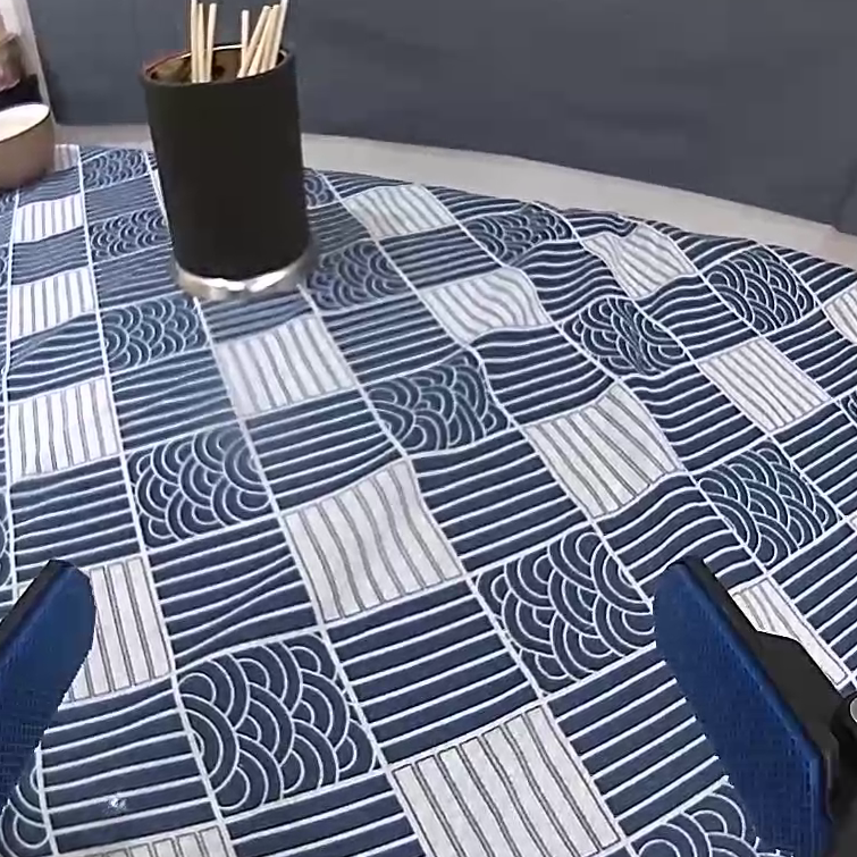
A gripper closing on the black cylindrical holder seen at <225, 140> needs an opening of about 3.9 inches.
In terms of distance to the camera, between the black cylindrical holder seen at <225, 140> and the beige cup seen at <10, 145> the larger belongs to the beige cup.
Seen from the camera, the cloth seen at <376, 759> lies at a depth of 10.3 inches.
